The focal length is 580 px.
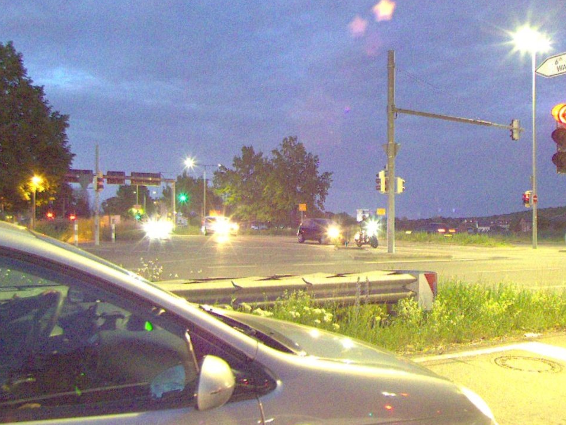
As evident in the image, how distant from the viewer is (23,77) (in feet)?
142

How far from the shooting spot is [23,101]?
40.3m

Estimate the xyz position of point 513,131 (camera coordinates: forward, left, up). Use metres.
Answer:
(28.38, -11.28, 3.79)

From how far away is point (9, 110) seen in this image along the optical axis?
4006 centimetres

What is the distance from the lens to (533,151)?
3250cm

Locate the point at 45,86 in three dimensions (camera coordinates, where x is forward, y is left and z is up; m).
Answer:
(42.94, 17.30, 8.83)

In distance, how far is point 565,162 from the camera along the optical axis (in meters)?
9.44

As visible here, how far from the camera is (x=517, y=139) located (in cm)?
2838

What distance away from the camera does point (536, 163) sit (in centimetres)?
3262

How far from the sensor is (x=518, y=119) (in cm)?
2840

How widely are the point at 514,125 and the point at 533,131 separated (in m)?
4.86

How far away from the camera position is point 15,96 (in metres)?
40.4

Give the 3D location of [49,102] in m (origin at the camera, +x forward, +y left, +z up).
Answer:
(41.02, 16.23, 7.34)
